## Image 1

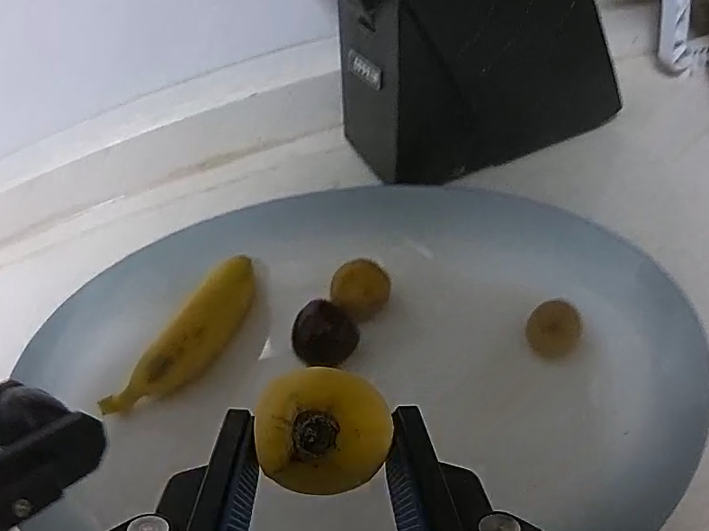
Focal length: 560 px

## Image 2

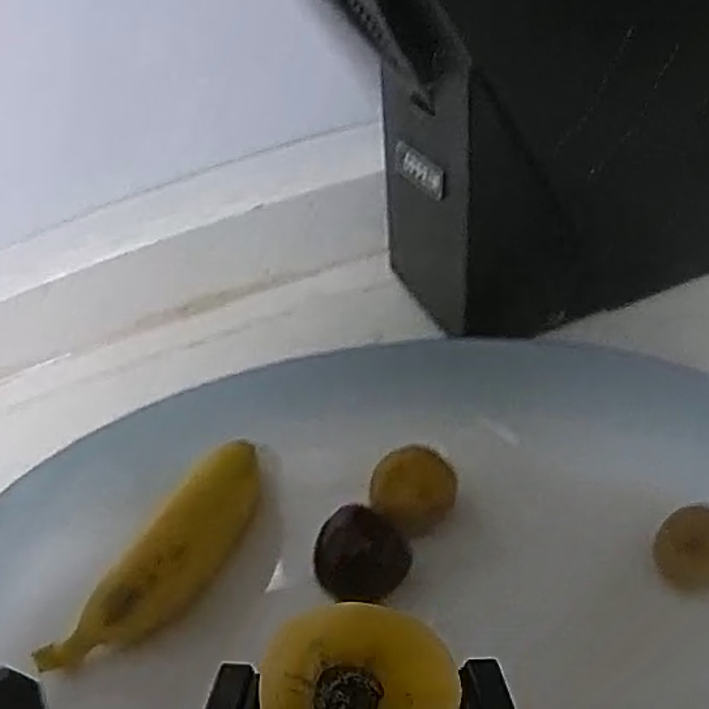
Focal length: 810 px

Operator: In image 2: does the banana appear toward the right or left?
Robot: left
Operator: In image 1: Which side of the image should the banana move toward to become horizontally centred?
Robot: right
